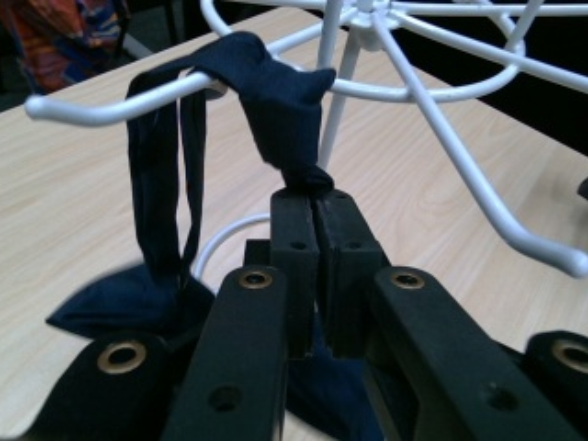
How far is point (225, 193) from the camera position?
33.8 centimetres

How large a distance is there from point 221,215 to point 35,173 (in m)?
0.16

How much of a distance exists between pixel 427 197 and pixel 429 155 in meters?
0.06

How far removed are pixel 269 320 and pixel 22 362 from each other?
23.8cm

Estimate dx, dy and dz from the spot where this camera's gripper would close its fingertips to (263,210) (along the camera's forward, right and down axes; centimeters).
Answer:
(21.9, -3.1, -1.6)

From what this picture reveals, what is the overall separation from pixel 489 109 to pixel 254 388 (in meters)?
0.52

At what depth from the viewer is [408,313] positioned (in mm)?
68

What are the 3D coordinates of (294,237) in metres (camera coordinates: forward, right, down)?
(0.090, 0.000, 0.004)

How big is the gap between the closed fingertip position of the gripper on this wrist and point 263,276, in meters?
0.04

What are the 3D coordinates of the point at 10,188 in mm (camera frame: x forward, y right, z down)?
(308, -226, -26)

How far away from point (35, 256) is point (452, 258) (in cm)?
32.0

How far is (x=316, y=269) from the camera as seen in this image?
87 millimetres

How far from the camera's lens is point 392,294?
74mm

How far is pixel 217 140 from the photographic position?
1.244 ft

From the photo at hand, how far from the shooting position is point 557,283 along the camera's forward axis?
0.34 meters

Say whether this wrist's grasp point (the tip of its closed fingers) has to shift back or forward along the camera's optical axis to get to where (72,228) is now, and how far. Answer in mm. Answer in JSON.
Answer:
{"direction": "forward", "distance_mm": 180}

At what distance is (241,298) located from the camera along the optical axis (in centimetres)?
7.1

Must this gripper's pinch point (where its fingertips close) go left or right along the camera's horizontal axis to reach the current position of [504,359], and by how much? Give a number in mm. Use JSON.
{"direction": "right", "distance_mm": 24}

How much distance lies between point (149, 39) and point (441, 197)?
1518mm

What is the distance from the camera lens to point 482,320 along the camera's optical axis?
301 mm

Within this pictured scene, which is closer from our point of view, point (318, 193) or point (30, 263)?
point (318, 193)

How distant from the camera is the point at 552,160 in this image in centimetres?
44.4

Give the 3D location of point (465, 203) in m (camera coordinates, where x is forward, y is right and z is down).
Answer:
(0.377, 0.160, -0.016)

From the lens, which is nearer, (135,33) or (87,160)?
(87,160)

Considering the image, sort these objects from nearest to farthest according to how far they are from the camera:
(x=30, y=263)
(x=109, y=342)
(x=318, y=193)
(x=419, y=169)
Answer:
(x=109, y=342) → (x=318, y=193) → (x=30, y=263) → (x=419, y=169)

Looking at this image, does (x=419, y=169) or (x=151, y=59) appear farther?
(x=151, y=59)

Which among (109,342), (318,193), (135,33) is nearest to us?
(109,342)
